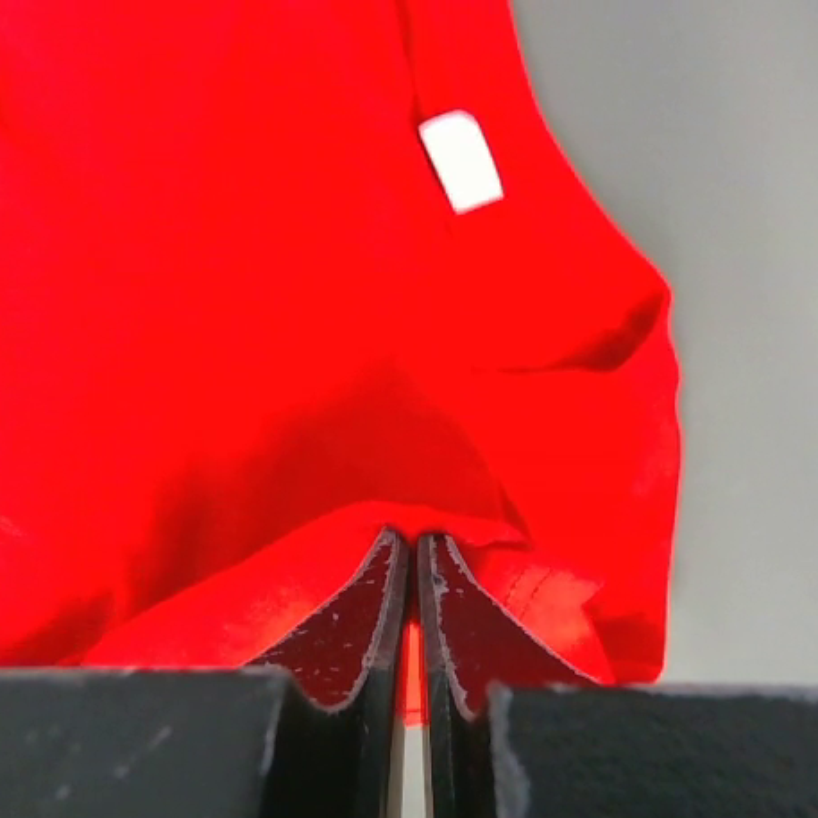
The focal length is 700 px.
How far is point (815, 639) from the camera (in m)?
0.28
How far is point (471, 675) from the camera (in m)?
0.07
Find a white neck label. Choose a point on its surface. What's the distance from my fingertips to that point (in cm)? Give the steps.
Where the fingertips would meet: pixel (413, 530), depth ~ 14.9 cm
White neck label: pixel (460, 161), depth ~ 20.6 cm
Ahead = object depth - fingertip depth = 20.6 - 14.9 = 5.7 cm
Right of the fingertips ~ 1.2 cm
Down from the fingertips ~ -10.1 cm
Distance = sqrt(ahead**2 + right**2 + down**2) = sqrt(5.7**2 + 1.2**2 + (-10.1)**2) = 11.7 cm
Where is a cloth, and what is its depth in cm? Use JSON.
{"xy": [183, 342], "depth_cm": 22.8}
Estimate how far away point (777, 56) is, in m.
0.21
